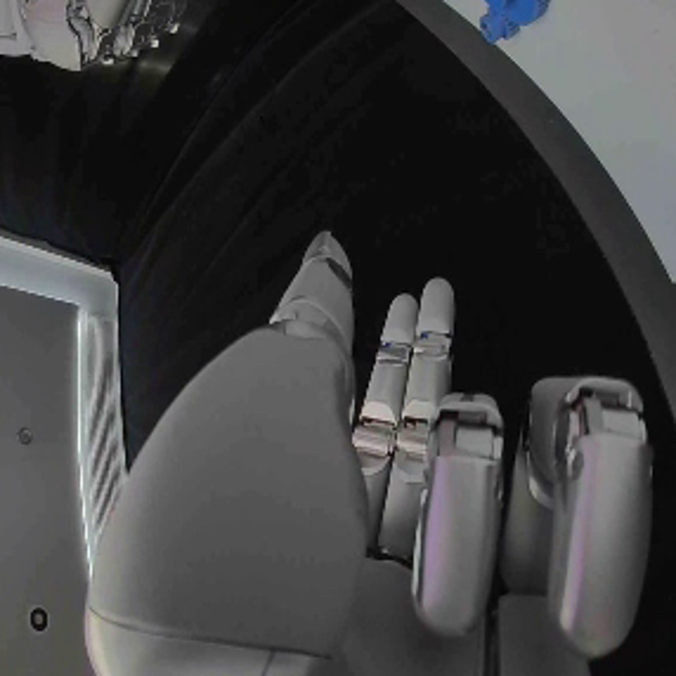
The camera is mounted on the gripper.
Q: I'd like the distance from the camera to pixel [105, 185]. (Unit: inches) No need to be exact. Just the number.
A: 51
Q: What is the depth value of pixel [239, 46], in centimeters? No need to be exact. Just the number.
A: 105
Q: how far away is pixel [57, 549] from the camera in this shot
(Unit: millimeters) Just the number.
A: 867
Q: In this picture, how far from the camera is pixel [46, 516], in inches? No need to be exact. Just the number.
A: 35
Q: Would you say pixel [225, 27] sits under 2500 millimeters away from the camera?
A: yes
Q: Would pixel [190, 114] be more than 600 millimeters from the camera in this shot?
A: yes
